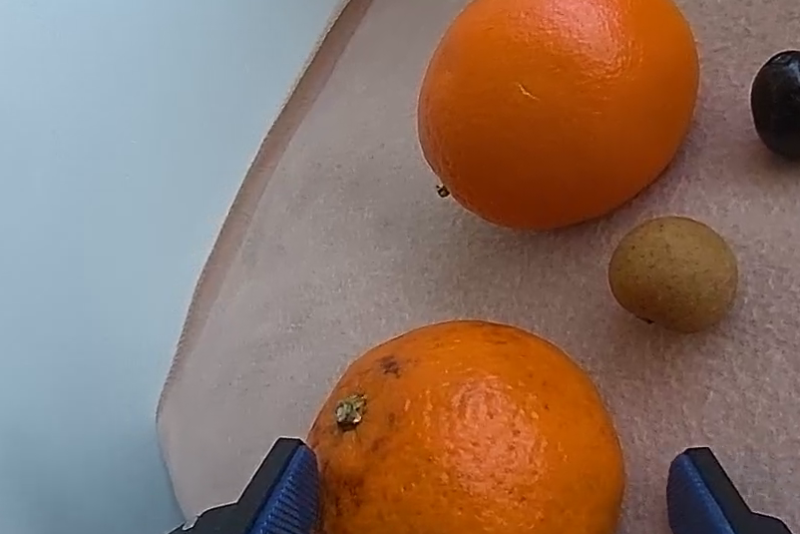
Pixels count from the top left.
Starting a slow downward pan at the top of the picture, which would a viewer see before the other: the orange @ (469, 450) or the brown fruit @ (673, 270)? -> The brown fruit.
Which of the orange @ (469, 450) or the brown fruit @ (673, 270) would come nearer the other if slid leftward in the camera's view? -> The brown fruit.
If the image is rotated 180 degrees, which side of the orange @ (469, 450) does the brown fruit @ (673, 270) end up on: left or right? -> Left.
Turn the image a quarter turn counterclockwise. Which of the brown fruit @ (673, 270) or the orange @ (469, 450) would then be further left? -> The brown fruit.
